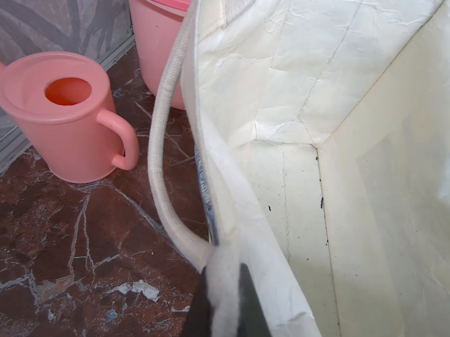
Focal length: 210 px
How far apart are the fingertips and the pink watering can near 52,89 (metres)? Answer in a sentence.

The Euclidean distance from the gripper fingertips to the pink watering can near 52,89 is 0.239 m.

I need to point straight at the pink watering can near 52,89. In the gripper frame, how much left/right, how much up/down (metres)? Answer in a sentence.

In gripper coordinates, pointing the fingers straight at the pink watering can near 52,89 calls for a shift of 0.173 m left and 0.046 m up.

